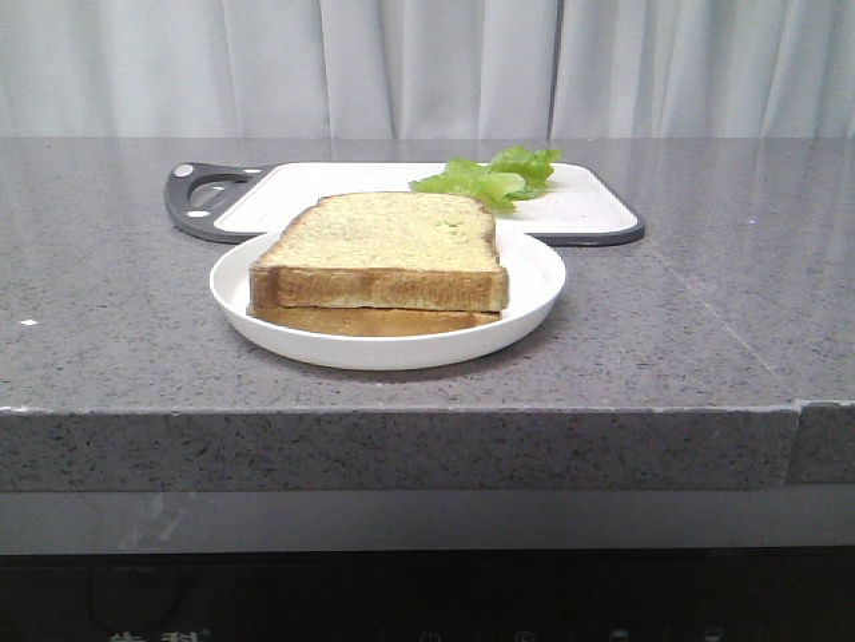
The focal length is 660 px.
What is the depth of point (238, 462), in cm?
26.8
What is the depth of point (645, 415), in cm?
26.1
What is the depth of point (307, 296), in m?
0.29
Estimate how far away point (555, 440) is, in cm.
26.4
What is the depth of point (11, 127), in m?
0.85
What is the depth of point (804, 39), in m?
0.80
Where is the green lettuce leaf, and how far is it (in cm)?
(523, 173), 53.4 cm
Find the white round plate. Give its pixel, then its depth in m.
(532, 272), 0.375 m
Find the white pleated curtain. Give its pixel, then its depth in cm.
(70, 68), 81.9 cm
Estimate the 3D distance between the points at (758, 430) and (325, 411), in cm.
17.3
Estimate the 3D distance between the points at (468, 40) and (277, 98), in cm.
25.1
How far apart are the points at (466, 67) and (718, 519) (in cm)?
67.7
